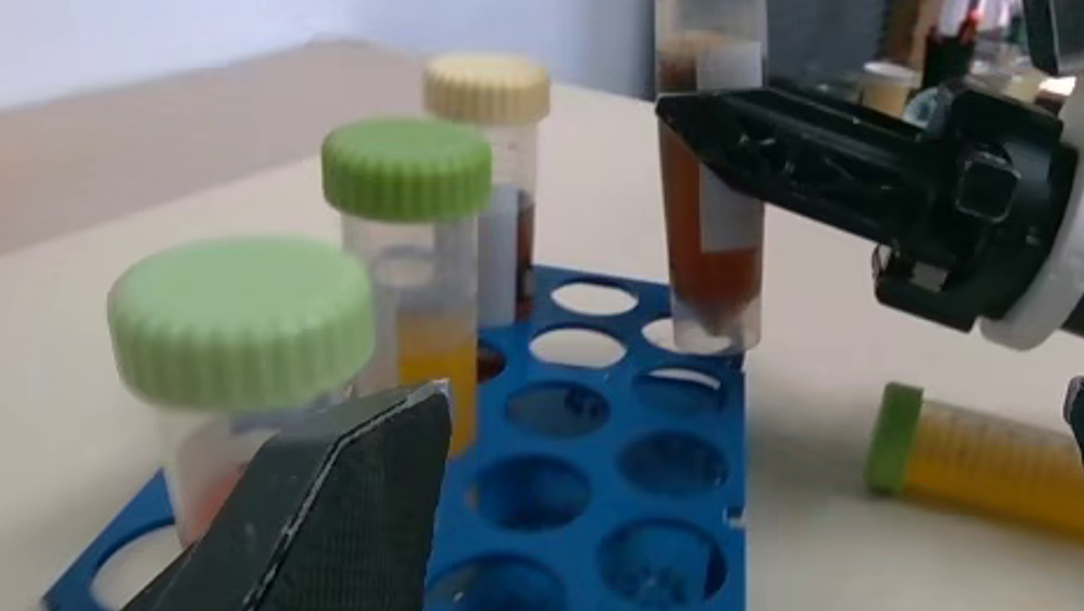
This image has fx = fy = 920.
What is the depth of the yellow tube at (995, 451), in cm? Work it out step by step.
True size ≈ 3.2 cm
Edges: (980, 514), (1004, 417)
Size in the image = sqrt((1004 - 980)^2 + (514 - 417)^2) = 100 px
Depth = focal length * true size / size in the image = 920 * 3.2 / 100 = 29.4 cm
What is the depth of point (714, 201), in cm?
25.7
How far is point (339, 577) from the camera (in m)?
0.071
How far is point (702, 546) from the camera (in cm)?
20.9
